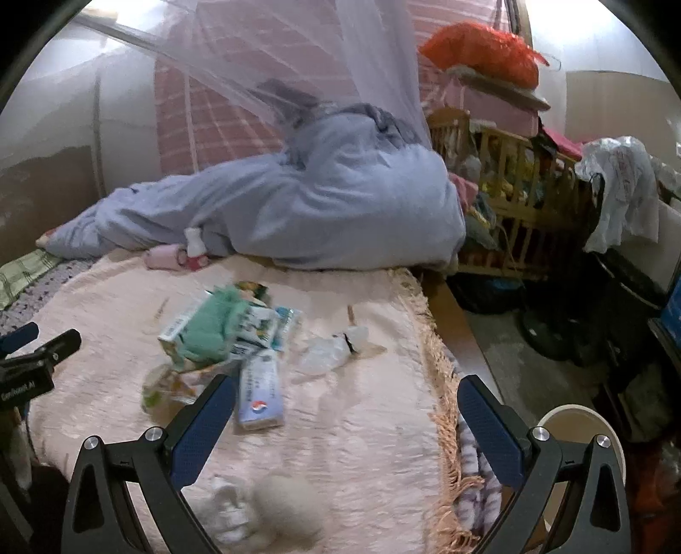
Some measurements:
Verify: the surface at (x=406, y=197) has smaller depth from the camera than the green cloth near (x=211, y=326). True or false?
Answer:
false
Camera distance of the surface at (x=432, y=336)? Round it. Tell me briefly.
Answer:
The depth is 33 centimetres.
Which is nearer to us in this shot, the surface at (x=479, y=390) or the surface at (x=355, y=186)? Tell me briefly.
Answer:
The surface at (x=479, y=390), it seems.
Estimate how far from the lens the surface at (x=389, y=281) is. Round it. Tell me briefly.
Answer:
The camera is 43 centimetres from the surface at (x=389, y=281).
